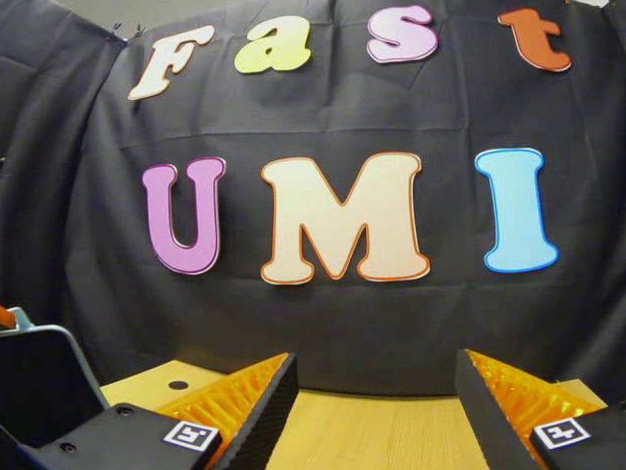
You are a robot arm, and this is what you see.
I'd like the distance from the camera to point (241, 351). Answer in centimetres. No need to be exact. 75 cm.
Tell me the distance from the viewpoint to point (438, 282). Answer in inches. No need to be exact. 25 in.
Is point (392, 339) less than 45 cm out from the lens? No.
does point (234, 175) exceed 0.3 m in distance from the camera Yes.
